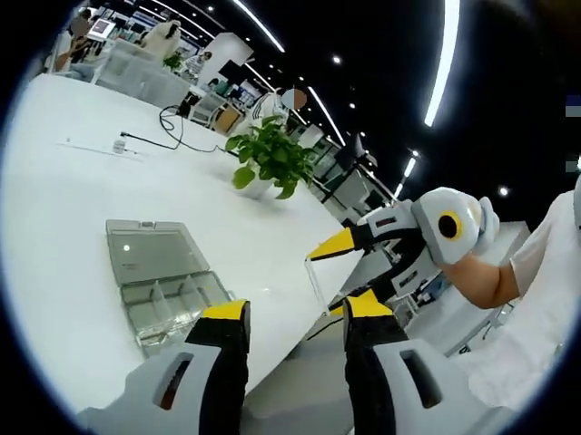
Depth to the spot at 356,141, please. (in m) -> Approximately 1.961 meters.
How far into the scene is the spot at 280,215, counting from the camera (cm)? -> Approximately 84.2 centimeters.
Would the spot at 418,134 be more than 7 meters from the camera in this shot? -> No.
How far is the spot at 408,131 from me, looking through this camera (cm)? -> Approximately 337.0 centimeters.
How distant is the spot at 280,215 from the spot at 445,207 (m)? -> Approximately 0.736 meters.
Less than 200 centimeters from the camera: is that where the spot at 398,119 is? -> No.
